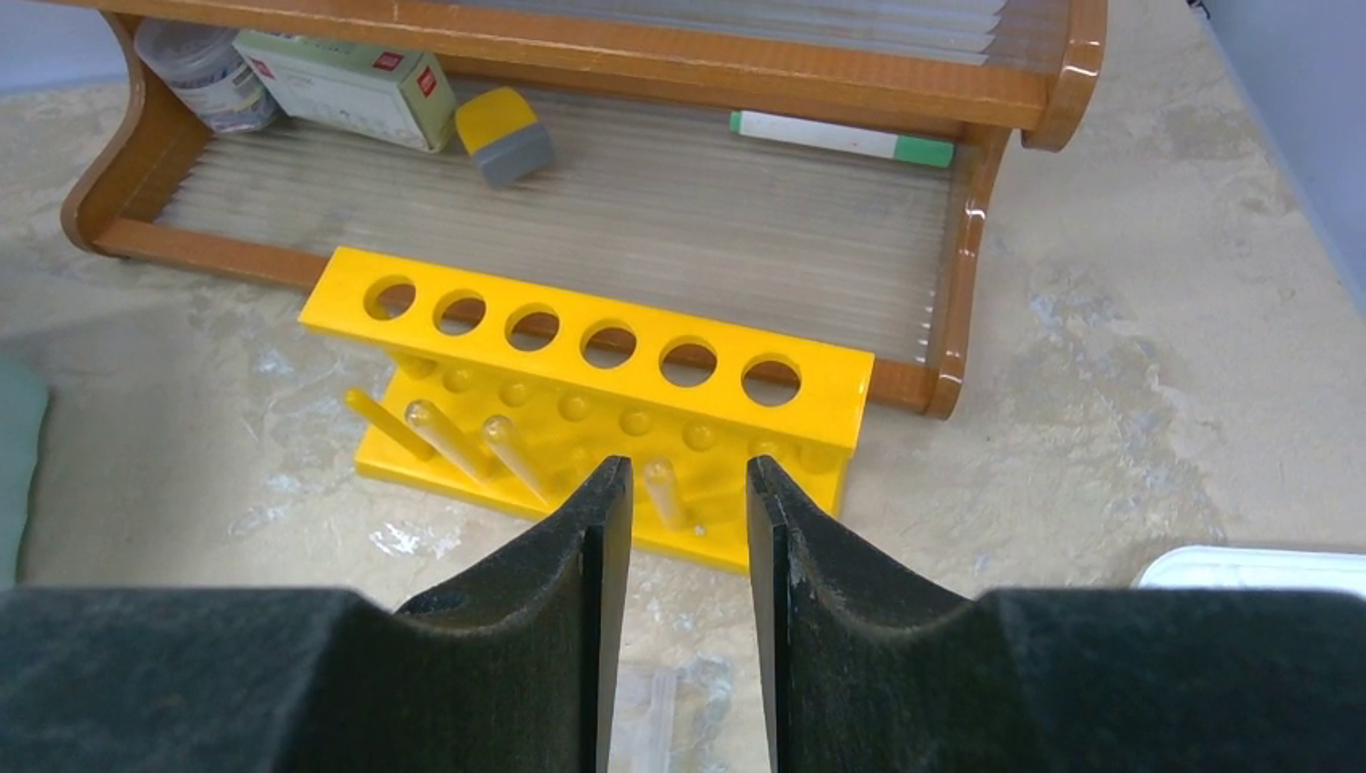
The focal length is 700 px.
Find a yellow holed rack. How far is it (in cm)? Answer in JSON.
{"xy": [500, 419], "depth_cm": 25.9}
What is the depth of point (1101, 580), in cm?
30.4
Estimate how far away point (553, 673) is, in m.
0.067
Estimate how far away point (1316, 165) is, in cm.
39.8
